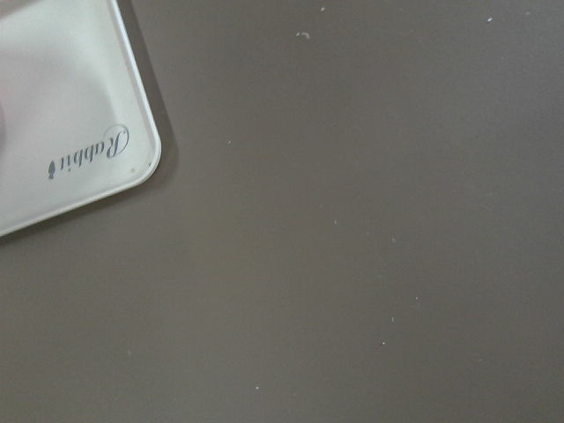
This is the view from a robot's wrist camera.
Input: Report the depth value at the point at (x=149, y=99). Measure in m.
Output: It's roughly 0.365 m from the lens.
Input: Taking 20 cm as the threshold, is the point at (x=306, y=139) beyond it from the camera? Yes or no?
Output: yes
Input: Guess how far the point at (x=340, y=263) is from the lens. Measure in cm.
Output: It's 32.7 cm away.
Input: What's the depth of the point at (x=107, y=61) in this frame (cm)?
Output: It's 36.8 cm away.
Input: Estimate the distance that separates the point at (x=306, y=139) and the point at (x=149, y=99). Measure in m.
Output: That's roughly 0.146 m.
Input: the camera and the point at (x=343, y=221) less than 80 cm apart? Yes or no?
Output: yes
